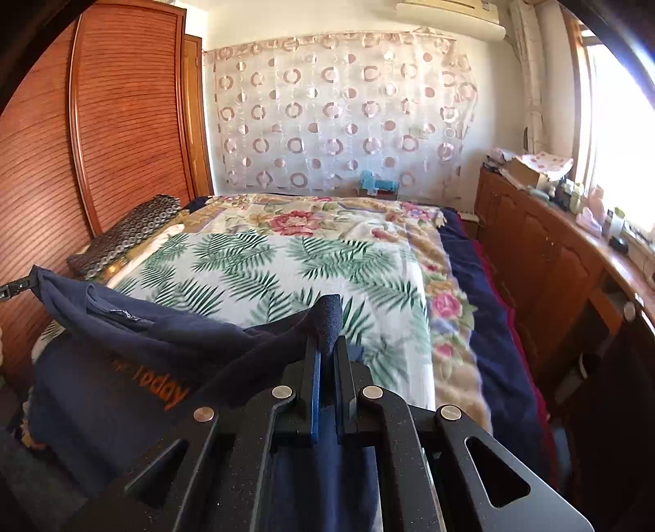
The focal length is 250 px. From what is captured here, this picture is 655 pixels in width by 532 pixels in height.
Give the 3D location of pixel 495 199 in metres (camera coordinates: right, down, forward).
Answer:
(1.240, -0.607, 1.536)

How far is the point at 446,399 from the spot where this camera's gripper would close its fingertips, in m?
0.48

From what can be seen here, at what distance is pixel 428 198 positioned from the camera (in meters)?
1.96

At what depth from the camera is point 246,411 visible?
0.216 ft

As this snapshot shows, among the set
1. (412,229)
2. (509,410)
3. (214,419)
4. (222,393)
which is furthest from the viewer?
(412,229)

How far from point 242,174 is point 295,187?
53.8 centimetres

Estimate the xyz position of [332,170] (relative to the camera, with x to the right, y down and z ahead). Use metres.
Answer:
(0.049, -0.930, 2.022)

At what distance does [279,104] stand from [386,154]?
3.212ft

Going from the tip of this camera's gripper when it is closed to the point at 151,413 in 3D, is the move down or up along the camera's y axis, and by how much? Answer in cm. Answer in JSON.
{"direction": "down", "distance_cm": 5.4}

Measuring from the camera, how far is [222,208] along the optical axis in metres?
1.30

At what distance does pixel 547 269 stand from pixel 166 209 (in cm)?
159.5

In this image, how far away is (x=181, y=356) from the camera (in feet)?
0.51

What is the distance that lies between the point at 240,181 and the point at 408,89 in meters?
1.69

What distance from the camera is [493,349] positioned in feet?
1.83

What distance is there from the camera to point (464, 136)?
63.04 inches

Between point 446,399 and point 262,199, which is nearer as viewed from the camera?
point 446,399

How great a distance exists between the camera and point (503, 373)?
1.620 feet

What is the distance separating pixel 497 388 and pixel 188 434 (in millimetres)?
630

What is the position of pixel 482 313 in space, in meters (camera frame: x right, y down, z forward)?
(0.465, 0.094, 0.672)

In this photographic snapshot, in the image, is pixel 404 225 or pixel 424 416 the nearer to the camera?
pixel 424 416

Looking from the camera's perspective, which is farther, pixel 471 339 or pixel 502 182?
pixel 502 182

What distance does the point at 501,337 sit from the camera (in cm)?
58.8

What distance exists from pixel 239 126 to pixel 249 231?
56.25 inches

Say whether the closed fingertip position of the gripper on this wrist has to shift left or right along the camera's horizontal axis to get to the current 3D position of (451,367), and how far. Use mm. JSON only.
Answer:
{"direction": "right", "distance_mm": 295}

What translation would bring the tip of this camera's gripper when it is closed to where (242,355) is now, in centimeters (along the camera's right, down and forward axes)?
(-5.3, 0.8, 2.0)

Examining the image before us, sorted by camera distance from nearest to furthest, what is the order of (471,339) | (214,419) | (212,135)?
1. (214,419)
2. (471,339)
3. (212,135)

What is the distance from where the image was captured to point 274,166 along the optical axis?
6.841ft
